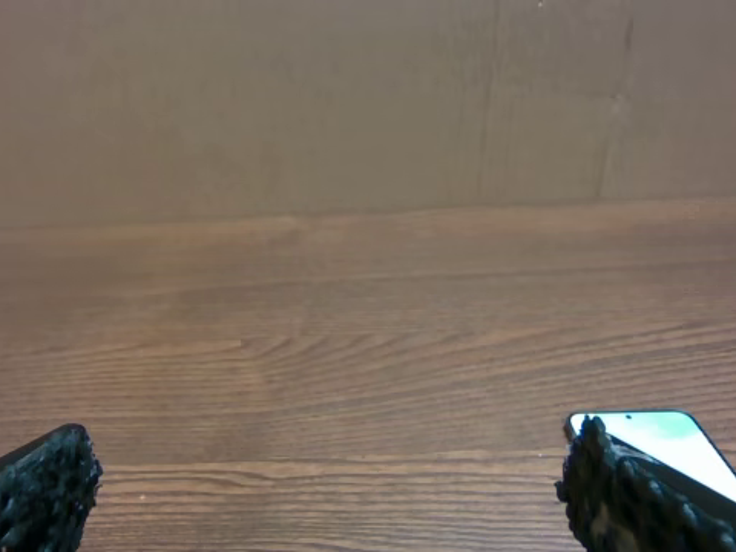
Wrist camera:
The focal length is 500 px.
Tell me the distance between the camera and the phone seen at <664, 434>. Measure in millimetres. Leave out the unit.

289

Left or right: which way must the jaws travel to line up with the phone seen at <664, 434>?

right

